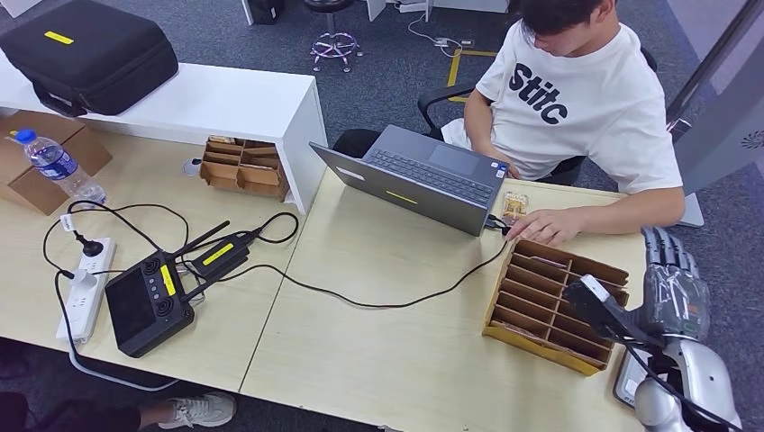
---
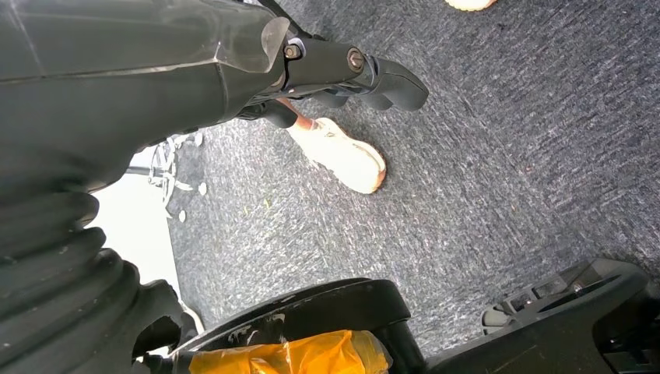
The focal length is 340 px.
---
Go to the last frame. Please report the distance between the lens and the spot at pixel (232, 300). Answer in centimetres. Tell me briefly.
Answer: It's 106.3 centimetres away.
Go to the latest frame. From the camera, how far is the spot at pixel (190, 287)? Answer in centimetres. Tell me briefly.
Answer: Looks like 125.8 centimetres.
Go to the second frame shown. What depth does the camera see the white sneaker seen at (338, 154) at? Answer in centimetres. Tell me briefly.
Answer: Close to 78.0 centimetres.
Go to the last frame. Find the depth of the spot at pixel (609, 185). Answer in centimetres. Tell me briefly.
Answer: Its depth is about 48.4 centimetres.
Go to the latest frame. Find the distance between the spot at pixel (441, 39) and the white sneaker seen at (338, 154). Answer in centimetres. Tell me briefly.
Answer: Estimated: 32.6 centimetres.
